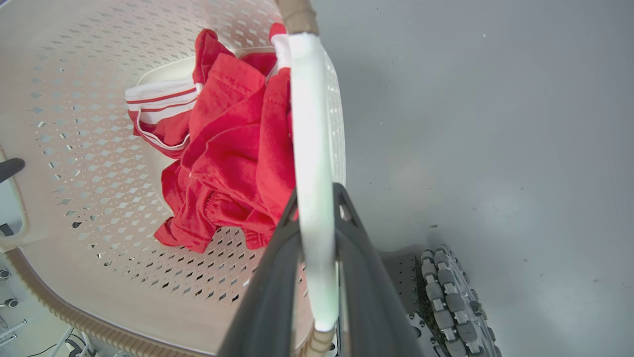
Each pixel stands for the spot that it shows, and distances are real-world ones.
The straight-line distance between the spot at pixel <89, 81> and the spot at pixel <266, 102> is 23 cm.
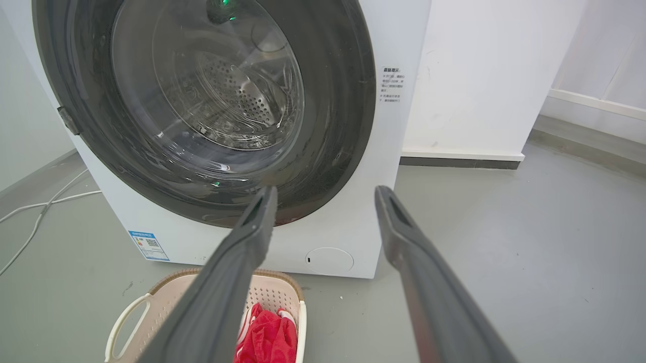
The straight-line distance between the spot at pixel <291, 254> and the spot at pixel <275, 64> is 42 cm.
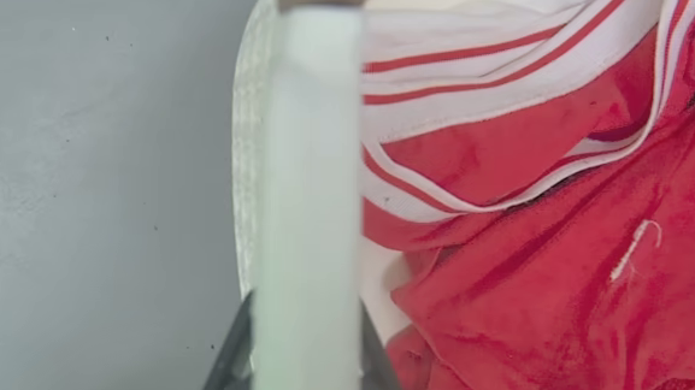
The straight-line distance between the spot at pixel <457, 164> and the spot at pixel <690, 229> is 10 cm.
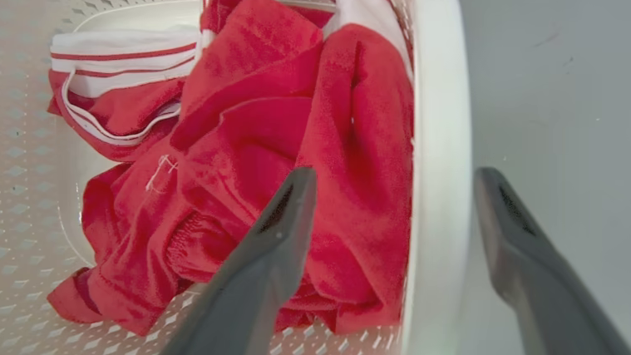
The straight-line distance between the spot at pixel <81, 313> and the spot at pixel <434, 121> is 28 cm.
